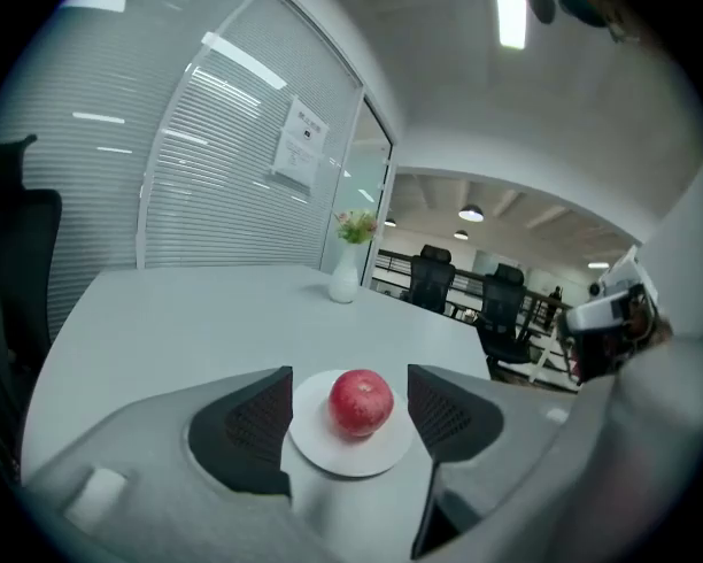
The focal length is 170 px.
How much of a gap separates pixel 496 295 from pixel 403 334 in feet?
5.552

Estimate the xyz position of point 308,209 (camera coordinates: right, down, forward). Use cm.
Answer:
(-28.8, -48.0, 109.4)

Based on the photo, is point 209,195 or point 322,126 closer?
point 209,195

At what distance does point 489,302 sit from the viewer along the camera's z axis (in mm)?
1496

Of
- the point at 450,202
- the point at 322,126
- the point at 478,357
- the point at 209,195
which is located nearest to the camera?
the point at 478,357

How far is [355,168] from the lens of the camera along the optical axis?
58.13 inches

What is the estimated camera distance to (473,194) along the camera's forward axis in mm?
3132

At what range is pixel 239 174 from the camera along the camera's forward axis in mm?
651

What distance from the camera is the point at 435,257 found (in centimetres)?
185.8

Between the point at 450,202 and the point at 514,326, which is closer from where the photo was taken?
the point at 514,326

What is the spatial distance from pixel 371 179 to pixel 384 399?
2.100 m

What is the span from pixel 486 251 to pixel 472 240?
16.11 inches

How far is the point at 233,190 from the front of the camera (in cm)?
65.7

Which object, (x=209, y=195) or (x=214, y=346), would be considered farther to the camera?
(x=209, y=195)

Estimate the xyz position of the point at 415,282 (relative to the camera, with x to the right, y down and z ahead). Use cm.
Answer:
(72.1, 0.6, 188.8)

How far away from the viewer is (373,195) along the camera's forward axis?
1952 mm

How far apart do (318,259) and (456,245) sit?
3718 millimetres

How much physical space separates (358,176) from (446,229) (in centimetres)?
315.5

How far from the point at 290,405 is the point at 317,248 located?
4.152ft

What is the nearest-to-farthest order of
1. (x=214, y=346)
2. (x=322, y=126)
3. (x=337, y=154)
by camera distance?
(x=214, y=346)
(x=322, y=126)
(x=337, y=154)

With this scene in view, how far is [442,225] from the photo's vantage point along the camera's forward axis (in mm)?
3828

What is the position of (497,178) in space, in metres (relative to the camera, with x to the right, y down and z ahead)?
(1.726, -1.229, 1.499)

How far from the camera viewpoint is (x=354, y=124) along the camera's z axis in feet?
3.752
